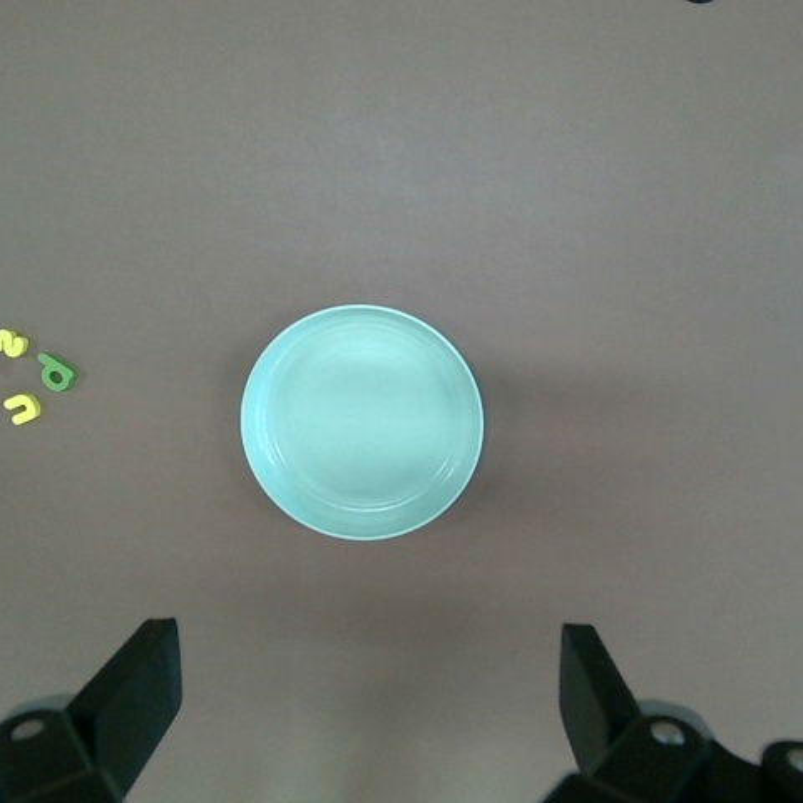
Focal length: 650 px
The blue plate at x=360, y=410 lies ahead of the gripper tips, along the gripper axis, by 39.0 centimetres.
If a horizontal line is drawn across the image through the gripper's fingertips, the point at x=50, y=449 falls above it.
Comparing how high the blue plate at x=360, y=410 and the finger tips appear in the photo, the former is higher.
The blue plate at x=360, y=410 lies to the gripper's left.
